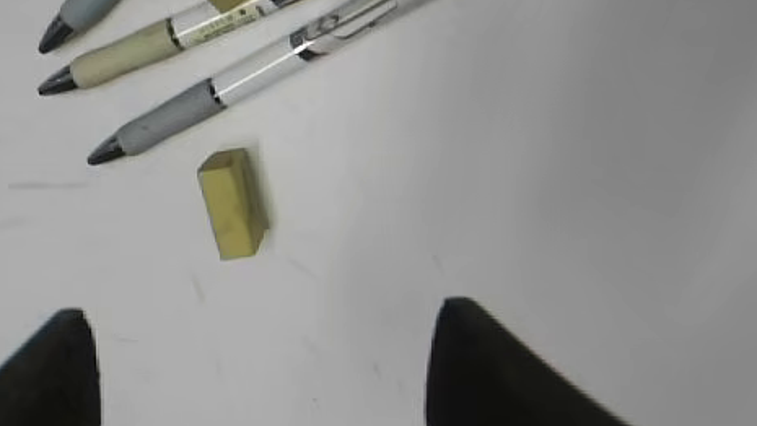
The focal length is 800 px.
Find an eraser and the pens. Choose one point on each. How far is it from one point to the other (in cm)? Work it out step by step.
Eraser: pixel (233, 205), depth ≈ 25.6 cm
Pens: pixel (236, 85), depth ≈ 25.9 cm
Offset across the image ≈ 3.9 cm
Depth offset = 25.9 - 25.6 = 0.3 cm
Straight-line distance = sqrt(offset across the image^2 + depth offset^2) = sqrt(3.9^2 + 0.3^2) = 3.9 cm
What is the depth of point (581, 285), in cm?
26.4
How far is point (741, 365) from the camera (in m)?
0.26
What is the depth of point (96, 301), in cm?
30.2
